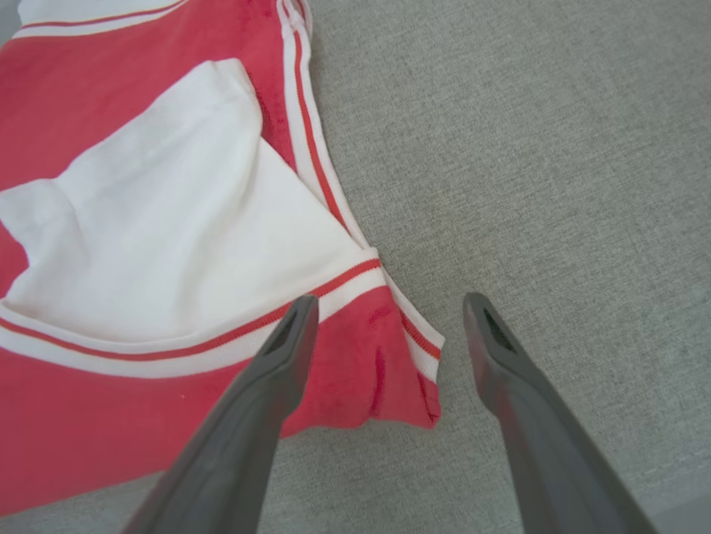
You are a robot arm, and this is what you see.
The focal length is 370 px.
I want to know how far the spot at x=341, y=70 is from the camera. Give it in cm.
17.0 cm

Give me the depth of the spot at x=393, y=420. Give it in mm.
129 mm

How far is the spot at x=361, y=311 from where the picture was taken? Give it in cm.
13.9 cm

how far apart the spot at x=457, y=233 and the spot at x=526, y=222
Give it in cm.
2.6 cm

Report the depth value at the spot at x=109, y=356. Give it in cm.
15.8 cm

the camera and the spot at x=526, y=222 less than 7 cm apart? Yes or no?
No

